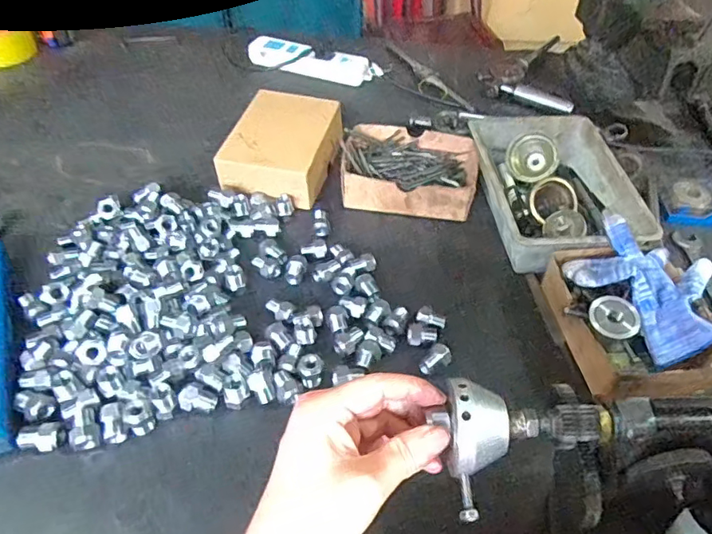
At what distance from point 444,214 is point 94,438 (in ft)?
1.436

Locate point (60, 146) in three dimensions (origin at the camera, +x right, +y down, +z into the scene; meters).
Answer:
(-0.400, -0.164, 0.758)

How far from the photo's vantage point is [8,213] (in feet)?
2.134

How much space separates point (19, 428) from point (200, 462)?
5.70 inches

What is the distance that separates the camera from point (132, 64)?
91.3 centimetres

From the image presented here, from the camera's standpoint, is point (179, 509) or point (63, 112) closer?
point (179, 509)

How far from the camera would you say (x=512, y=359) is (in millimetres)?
527

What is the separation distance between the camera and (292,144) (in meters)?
0.671

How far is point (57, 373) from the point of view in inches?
19.15

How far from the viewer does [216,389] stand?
482mm

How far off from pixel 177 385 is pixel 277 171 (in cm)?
28.2

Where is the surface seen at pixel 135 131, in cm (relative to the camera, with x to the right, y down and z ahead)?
(-31.2, -19.4, 78.6)

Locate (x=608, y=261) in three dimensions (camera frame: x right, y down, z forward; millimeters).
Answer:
(261, -5, 526)

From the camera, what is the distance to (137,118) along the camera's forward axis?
2.645 feet

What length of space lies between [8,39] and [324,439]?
98.1cm

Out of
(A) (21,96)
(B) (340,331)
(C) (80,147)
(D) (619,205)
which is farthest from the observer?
(A) (21,96)

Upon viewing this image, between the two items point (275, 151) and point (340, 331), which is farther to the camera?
point (275, 151)

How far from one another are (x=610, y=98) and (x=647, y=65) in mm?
77

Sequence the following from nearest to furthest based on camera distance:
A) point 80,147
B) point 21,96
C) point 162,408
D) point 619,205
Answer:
point 162,408 → point 619,205 → point 80,147 → point 21,96

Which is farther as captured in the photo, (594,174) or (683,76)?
(683,76)

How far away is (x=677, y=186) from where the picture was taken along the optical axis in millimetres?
689

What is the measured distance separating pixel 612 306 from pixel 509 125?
1.076ft

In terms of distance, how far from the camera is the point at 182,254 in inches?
23.34
